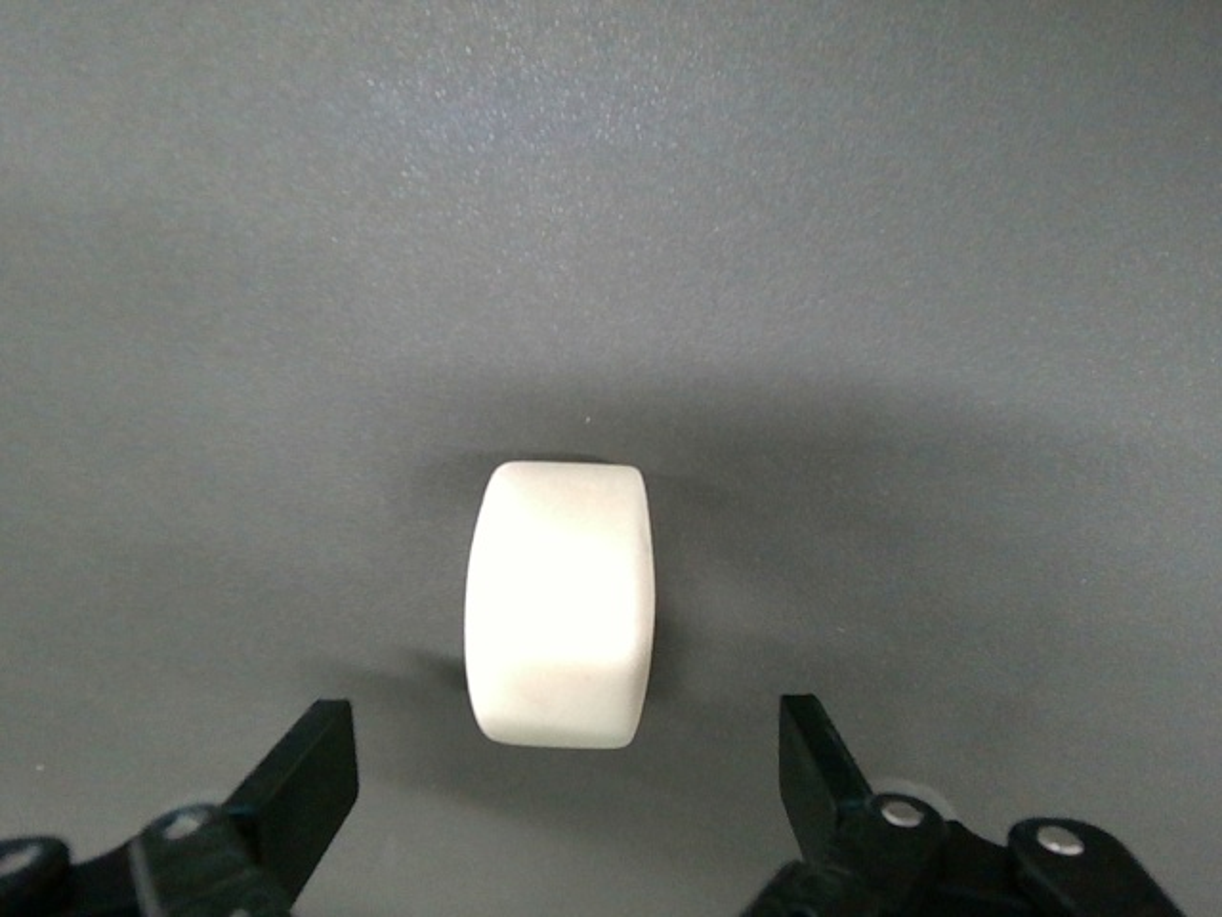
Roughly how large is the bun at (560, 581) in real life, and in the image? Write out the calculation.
True size: about 5.7 cm
Edges: (560, 463), (560, 747)
Size in the image = 747 - 463 = 284 px
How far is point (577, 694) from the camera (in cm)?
13.6
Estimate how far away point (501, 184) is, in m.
0.156
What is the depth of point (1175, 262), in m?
0.152
